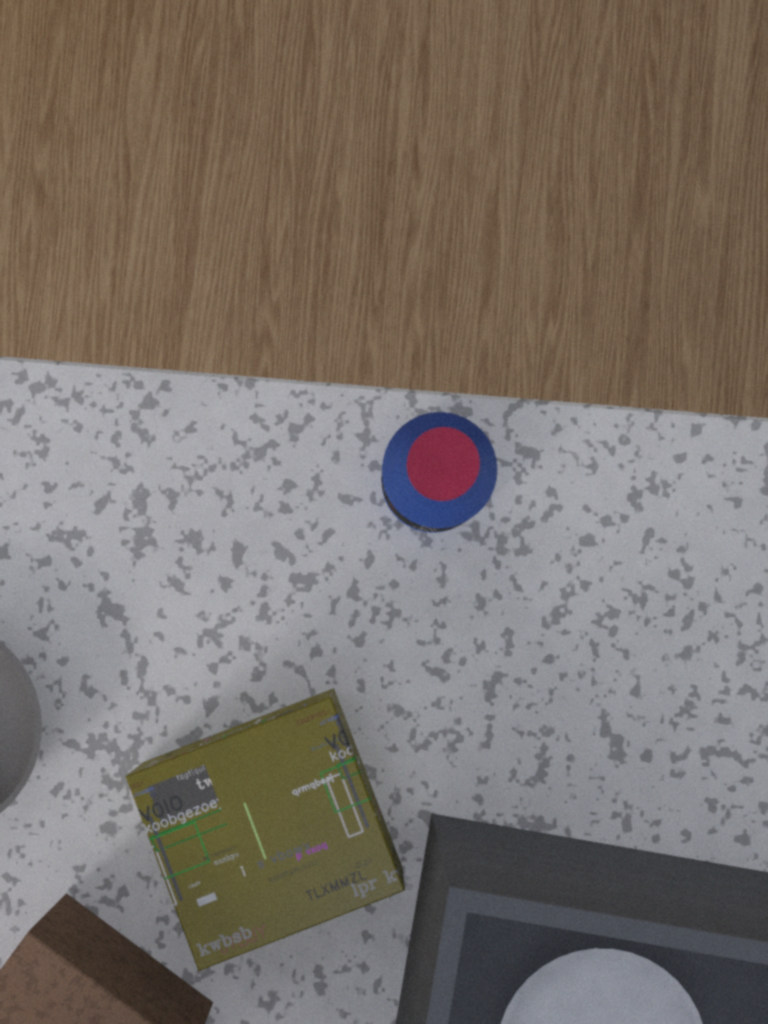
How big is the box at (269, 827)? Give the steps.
True span: about 10.0 cm
Opposite edges: (161, 870), (372, 788)
Span in pixels = sqrt((372 - 161)^2 + (870 - 788)^2) = 226 px
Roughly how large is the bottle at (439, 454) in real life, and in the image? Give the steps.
True span: about 5.2 cm
Opposite edges: (439, 412), (439, 532)
Span in pixels = 532 - 412 = 120 px
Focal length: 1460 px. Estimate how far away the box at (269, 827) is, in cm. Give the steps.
Depth = focal length * true span / span in pixels = 1460 * 10.0 / 226 = 64.6 cm
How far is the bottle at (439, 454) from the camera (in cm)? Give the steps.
Depth = focal length * true span / span in pixels = 1460 * 5.2 / 120 = 63.3 cm
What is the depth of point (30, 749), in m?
0.684
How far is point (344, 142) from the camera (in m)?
1.364
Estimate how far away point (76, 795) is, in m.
0.704
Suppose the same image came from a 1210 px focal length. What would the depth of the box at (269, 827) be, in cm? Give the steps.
Depth = focal length * true span / span in pixels = 1210 * 10.0 / 226 = 53.5 cm
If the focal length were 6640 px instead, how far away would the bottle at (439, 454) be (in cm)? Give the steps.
Depth = focal length * true span / span in pixels = 6640 * 5.2 / 120 = 287.7 cm
